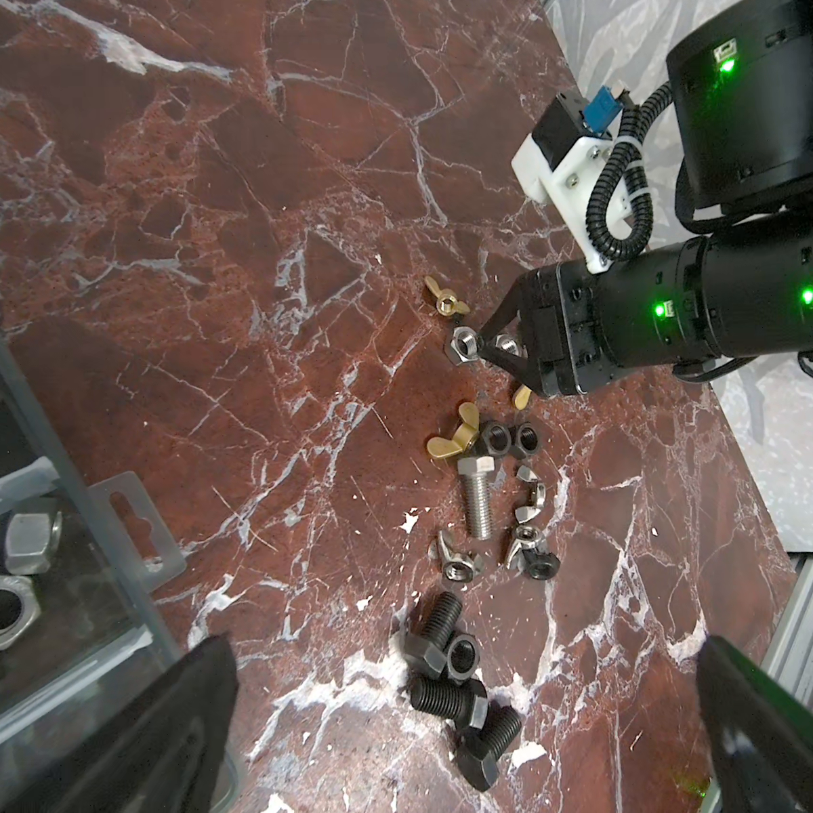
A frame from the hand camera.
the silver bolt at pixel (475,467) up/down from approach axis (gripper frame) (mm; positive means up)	-77
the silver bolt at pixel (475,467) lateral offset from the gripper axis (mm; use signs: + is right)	6
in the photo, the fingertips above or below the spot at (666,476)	below
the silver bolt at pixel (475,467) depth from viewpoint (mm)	292
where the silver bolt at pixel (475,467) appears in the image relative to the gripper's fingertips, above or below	above
